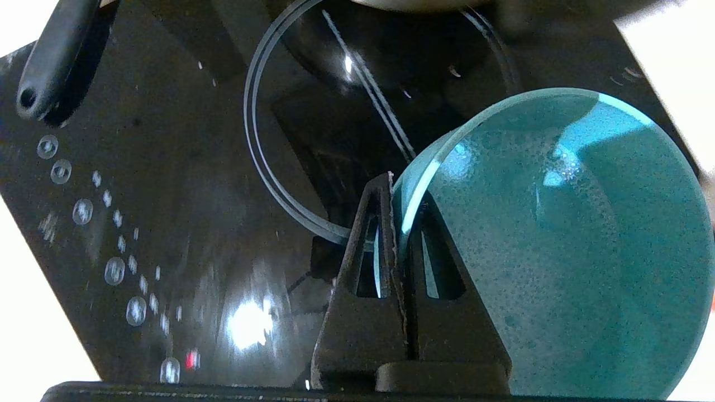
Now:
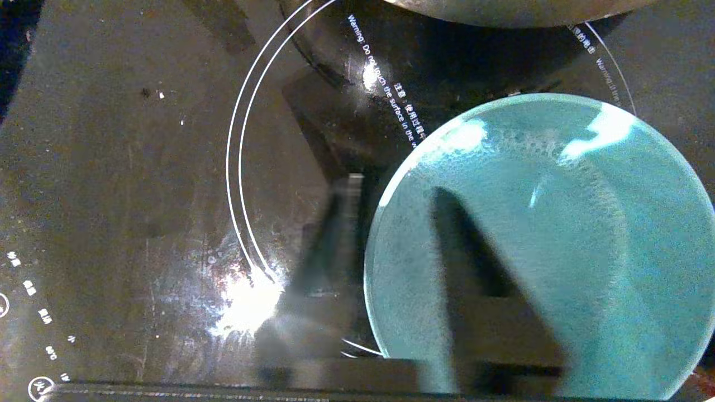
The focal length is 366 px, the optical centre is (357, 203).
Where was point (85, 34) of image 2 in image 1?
[132, 34]
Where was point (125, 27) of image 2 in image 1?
[160, 29]
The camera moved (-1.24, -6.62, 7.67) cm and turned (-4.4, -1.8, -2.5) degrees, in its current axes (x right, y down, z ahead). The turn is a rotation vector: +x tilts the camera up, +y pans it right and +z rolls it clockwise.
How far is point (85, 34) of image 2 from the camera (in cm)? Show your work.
Same point in image 1: (132, 34)
Lens distortion: small
With the camera's turn undone = (132, 34) rotated by (4.4, 1.8, 2.5) degrees = (147, -8)
Parallax in x = 147 − 85 = 62 px
Pixels from centre = 147 − 357 = -210 px
Depth = (focal length × move right − pixels from centre × move ahead) / parallax = (366 × (-1.24) − (-210) × 7.67) / 62 = (-453.84 − (-1610.7)) / 62 = 1156.86 / 62 = 18.7 cm
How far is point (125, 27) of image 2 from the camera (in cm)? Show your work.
Same point in image 1: (160, 29)
Lens distortion: small
With the camera's turn undone = (160, 29) rotated by (4.4, 1.8, 2.5) degrees = (175, -12)
Parallax in x = 175 − 125 = 50 px
Pixels from centre = 175 − 357 = -182 px
Depth = (focal length × move right − pixels from centre × move ahead) / parallax = (366 × (-1.24) − (-182) × 7.67) / 50 = (-453.84 − (-1395.94)) / 50 = 942.1 / 50 = 18.8 cm
